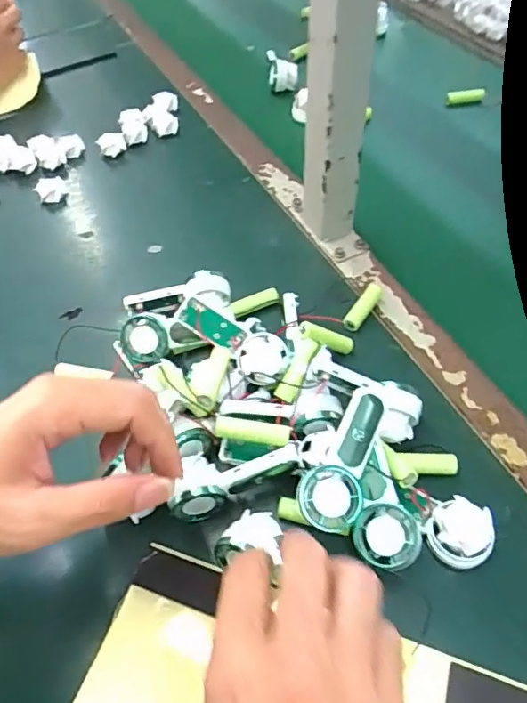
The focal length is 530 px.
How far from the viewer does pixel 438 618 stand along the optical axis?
331 millimetres

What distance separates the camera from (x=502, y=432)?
410 millimetres

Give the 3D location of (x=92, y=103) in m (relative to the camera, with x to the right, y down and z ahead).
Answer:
(-0.278, -0.402, 0.854)

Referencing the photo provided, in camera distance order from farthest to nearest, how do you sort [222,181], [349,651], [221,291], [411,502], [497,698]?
[222,181]
[221,291]
[411,502]
[497,698]
[349,651]

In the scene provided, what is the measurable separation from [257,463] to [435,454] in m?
0.134

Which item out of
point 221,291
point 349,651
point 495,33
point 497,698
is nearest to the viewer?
point 349,651

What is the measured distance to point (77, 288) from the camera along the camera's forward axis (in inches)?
21.58

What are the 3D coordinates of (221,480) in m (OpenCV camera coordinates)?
(-0.029, 0.088, 0.359)

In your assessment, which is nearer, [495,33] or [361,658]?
[361,658]

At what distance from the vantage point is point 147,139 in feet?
2.287

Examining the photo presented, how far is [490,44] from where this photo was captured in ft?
2.691

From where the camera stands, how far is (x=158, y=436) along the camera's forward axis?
0.279m

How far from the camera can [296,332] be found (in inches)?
17.13

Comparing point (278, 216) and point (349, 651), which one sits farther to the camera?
point (278, 216)

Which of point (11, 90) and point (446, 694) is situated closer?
point (446, 694)

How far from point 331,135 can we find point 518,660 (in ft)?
1.346

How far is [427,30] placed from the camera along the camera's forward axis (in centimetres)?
90.8

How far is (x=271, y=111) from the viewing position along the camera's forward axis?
79.4 cm

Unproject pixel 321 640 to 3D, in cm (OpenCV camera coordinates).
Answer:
(2.4, 11.7, 21.4)

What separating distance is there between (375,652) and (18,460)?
0.185 metres

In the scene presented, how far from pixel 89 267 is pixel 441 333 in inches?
14.25

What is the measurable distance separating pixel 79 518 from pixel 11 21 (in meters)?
0.841

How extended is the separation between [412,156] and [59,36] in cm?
72.7
